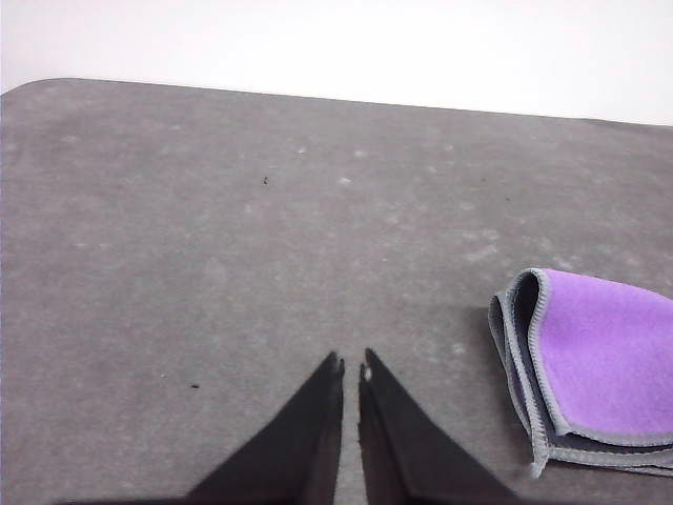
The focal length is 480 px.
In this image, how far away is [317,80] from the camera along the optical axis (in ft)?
2.269

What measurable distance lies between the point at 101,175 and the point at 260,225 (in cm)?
16.9

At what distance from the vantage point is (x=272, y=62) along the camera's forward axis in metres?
0.676

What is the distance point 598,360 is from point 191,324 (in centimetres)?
23.9

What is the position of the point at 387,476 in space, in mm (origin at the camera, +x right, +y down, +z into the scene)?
(6, 37, 78)

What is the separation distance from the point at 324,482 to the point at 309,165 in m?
0.439

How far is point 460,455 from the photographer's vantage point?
0.079 meters

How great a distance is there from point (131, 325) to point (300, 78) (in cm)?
50.3

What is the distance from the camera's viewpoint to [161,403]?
0.243 m

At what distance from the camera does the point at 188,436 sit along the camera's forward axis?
230 mm

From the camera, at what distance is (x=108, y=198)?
40.7 centimetres

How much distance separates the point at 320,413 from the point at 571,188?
496 millimetres

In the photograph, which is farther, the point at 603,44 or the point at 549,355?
the point at 603,44

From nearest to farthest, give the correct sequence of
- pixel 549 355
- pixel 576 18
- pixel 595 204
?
pixel 549 355 → pixel 595 204 → pixel 576 18

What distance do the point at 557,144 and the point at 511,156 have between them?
9.3 cm

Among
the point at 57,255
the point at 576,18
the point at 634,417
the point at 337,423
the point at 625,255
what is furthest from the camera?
the point at 576,18

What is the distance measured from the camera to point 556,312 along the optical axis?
26.5 cm

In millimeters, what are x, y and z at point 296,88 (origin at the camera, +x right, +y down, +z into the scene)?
(-79, -237, 698)

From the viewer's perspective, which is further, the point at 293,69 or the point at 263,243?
the point at 293,69

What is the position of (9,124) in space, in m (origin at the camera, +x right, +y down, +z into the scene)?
(-0.369, -0.138, 0.519)

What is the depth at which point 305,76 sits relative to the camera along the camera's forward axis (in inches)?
27.09

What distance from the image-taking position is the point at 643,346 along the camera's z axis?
0.286 metres

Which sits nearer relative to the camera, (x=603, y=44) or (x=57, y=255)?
(x=57, y=255)
